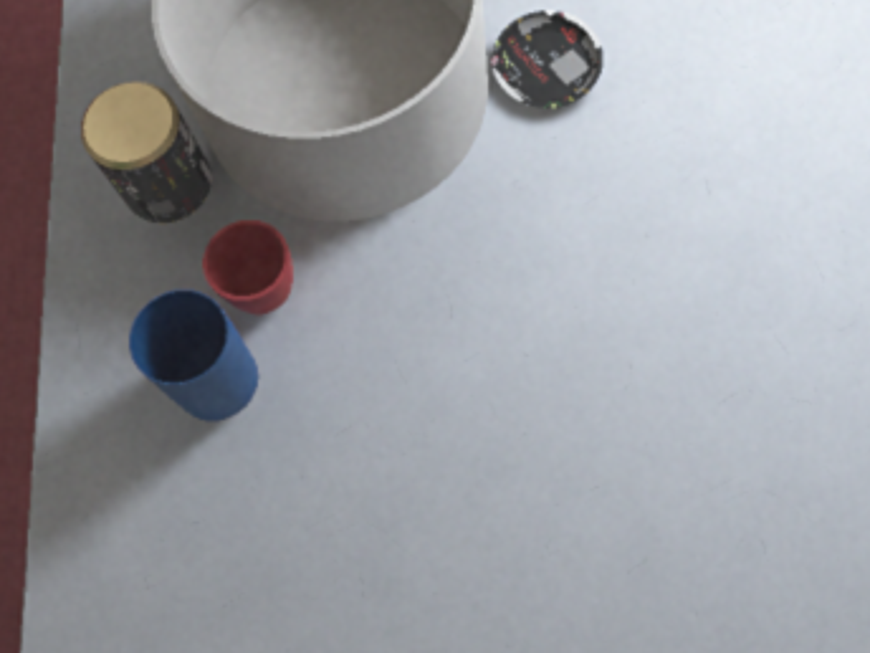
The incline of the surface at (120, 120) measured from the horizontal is 0 deg.
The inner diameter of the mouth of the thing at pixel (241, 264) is 5.9 centimeters.
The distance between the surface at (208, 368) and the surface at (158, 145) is 17.8 centimeters.
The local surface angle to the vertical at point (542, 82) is 90 deg.
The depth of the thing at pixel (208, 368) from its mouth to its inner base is 10.7 centimeters.
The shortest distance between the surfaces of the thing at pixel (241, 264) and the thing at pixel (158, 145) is 5.3 centimeters.
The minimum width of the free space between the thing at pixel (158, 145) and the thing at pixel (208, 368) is 10.5 centimeters.
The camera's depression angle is 71 deg.
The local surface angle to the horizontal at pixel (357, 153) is 90 deg.
